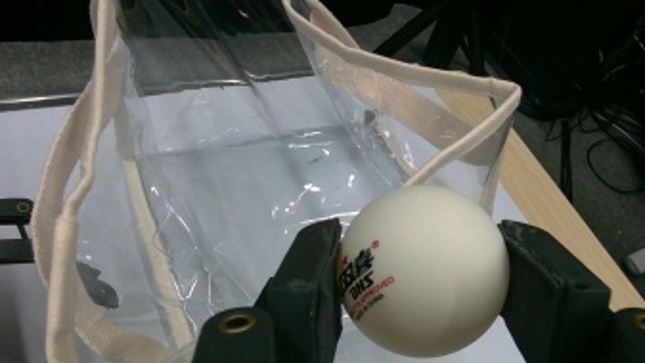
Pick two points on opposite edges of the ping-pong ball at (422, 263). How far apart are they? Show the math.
True size ≈ 3.8 cm
Edges: (422, 186), (422, 356)
Size in pixels = 356 - 186 = 170 px
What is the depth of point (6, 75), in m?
1.080
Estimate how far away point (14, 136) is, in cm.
33.3
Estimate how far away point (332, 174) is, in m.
0.405
